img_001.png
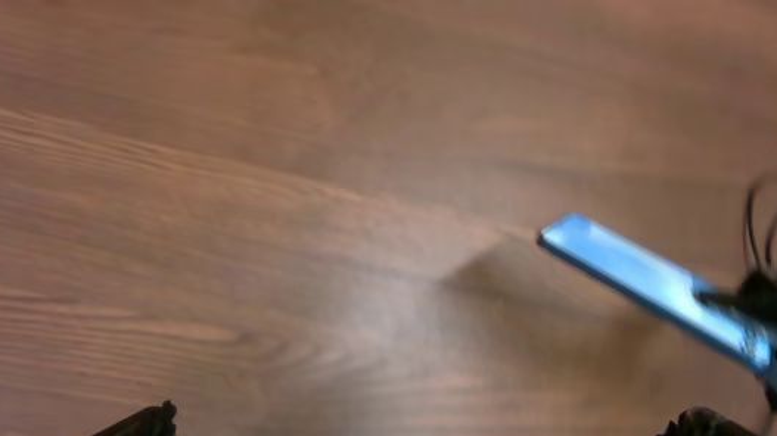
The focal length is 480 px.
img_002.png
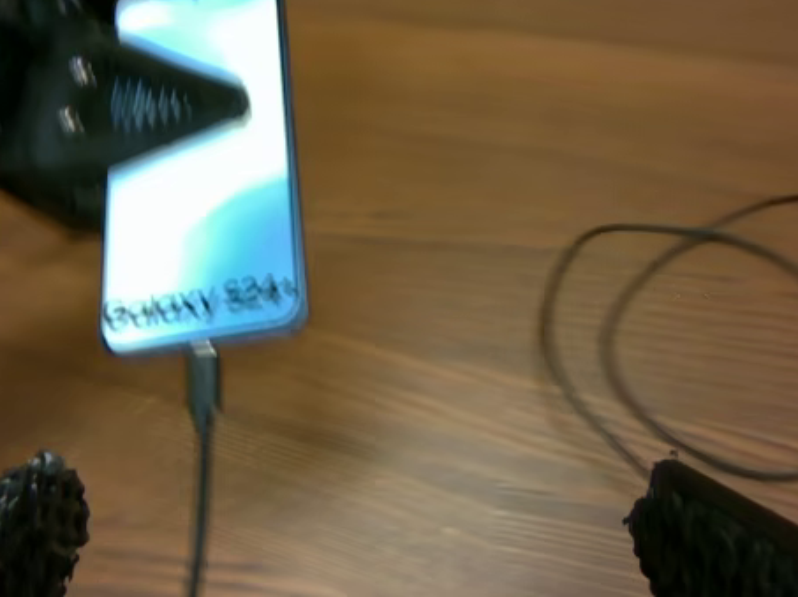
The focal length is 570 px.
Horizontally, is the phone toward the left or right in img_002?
Left
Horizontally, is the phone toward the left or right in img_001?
Right
